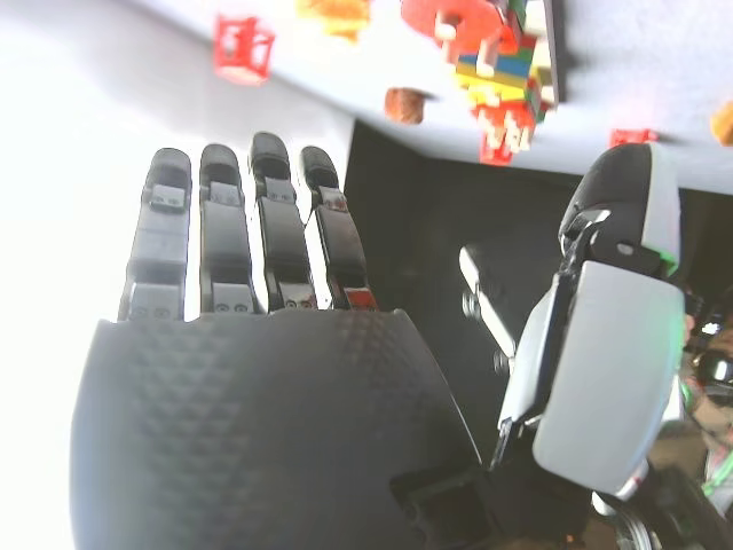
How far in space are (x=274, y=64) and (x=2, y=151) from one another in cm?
24.5

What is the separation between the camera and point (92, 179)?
0.32m

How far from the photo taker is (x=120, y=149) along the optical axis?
32.5 centimetres

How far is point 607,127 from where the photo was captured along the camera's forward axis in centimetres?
39.3

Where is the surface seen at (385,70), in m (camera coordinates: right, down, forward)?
(0.014, -0.202, 0.336)

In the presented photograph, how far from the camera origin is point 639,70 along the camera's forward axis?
25.1cm

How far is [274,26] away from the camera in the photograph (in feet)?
0.90

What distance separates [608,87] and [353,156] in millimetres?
369

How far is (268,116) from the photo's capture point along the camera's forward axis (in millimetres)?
420

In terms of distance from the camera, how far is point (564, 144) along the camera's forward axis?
49.1cm

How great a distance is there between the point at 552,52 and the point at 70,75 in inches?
14.29

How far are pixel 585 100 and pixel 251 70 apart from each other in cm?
29.5

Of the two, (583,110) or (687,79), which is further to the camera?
(583,110)

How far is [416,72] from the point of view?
32.8 centimetres

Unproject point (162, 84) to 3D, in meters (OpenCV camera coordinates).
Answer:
(-0.193, -0.187, 0.327)

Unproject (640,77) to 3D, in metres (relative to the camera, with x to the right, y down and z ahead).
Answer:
(0.203, -0.156, 0.261)

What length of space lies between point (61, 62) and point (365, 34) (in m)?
0.24

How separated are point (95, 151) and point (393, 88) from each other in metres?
0.29

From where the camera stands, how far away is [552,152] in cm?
55.2
